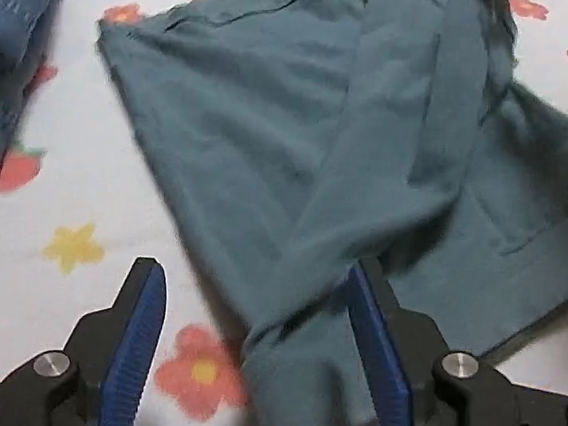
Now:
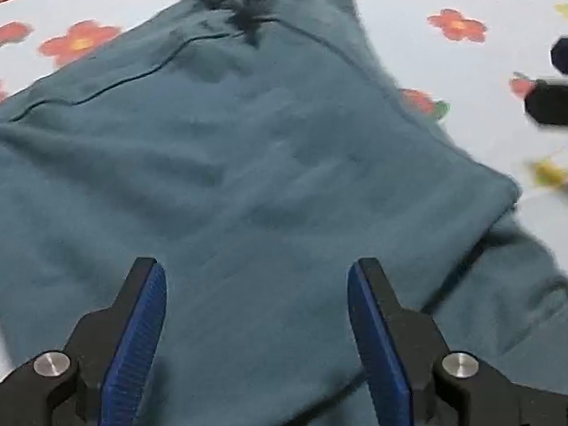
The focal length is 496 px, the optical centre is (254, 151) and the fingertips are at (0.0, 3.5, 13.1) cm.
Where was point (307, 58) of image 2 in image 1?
[412, 7]
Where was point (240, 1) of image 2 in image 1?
out of view
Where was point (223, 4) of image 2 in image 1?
out of view
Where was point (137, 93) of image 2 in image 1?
[268, 22]
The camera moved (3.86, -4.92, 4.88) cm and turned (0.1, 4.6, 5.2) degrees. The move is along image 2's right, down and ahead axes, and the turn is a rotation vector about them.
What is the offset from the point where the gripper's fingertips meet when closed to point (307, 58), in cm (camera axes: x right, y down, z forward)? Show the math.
In image 1: (412, 7)
Lens distortion: too large to triangulate
Depth ~ 24.8 cm
Right of the camera = (x - centre x) * depth / focal length = (307 - 254) * 24.8 / 496 = 2.7 cm
Down from the camera = (y - centre y) * depth / focal length = (58 - 151) * 24.8 / 496 = -4.7 cm
From the fingertips = (right, down, depth) - fingertips = (2.7, -4.7, 24.8) - (0.0, 3.5, 13.1) = (2.7, -8.2, 11.7) cm
Between the fingers? no
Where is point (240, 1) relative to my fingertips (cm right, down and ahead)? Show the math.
In image 1: out of view, so can't triangulate
Depth ~ 29.4 cm
Right of the camera ~ -0.8 cm
Down from the camera ~ -9.2 cm
From the fingertips = (right, down, depth) - fingertips = (-0.8, -9.2, 29.4) - (0.0, 3.5, 13.1) = (-0.8, -12.7, 16.3) cm
Between the fingers? no
